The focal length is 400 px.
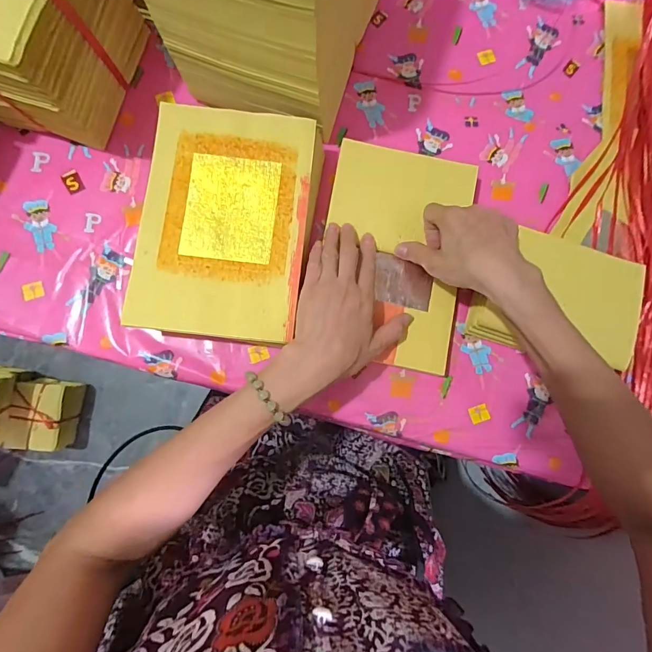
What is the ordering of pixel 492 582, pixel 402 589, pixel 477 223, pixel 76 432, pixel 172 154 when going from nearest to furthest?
1. pixel 402 589
2. pixel 477 223
3. pixel 172 154
4. pixel 492 582
5. pixel 76 432

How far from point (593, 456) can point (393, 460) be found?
295 mm

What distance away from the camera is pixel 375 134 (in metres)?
0.471

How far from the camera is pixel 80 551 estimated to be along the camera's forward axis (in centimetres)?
29.0

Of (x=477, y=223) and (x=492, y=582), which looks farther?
(x=492, y=582)

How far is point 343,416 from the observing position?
440 millimetres

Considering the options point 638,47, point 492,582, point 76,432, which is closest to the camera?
point 638,47

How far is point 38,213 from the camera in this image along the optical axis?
44.0cm

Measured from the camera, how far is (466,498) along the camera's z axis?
3.344 ft

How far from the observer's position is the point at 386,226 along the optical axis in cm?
43.4

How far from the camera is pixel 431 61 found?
48.5 cm

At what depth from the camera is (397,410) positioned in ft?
1.461

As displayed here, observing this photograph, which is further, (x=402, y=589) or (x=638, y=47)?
(x=638, y=47)

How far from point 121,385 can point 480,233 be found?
110.5 centimetres

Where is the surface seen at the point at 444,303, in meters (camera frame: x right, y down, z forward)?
(0.127, -0.025, 0.432)

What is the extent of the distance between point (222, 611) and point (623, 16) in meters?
0.763

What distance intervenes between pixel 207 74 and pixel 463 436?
472mm

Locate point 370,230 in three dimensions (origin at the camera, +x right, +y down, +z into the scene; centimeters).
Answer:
(4.8, -10.5, 43.5)

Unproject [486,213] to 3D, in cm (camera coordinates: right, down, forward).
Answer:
(15.0, -10.6, 37.2)

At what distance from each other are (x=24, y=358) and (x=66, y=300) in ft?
2.942

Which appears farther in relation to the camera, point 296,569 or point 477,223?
point 477,223

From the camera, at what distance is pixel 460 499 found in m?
1.029

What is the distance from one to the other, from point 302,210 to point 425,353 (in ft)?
0.638
